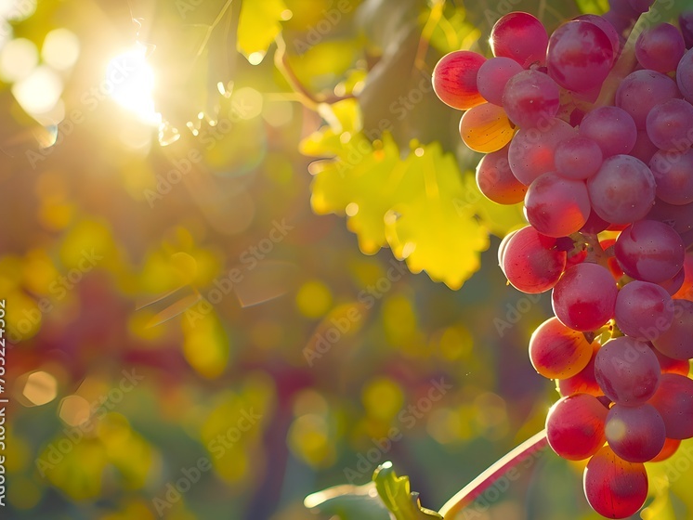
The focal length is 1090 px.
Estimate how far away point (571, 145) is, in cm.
28.5
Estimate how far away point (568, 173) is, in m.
0.286
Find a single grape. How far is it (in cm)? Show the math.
Position in the image: (580, 57)
Edge pixels: (571, 20), (590, 97)
Apparent size = √((590 − 571)² + (97 − 20)²) = 79 px
Real size ≈ 2.1 cm
Distance from the camera = focal length × real size / apparent size = 1090 × 2.1 / 79 = 29.0 cm
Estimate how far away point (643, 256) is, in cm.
28.4
